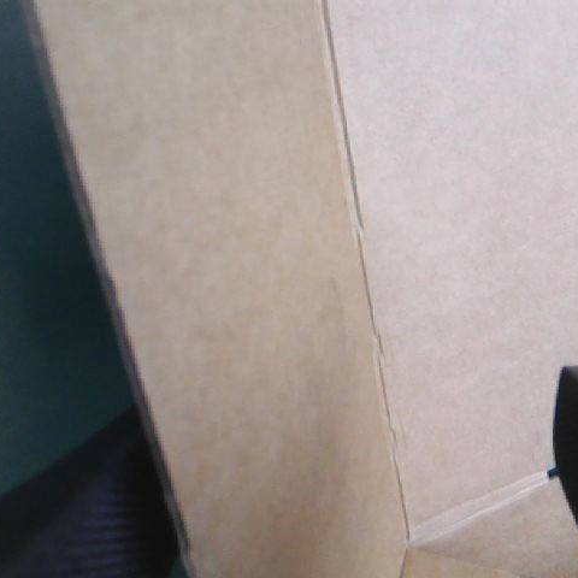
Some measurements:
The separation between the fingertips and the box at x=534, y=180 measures 4.2 in.
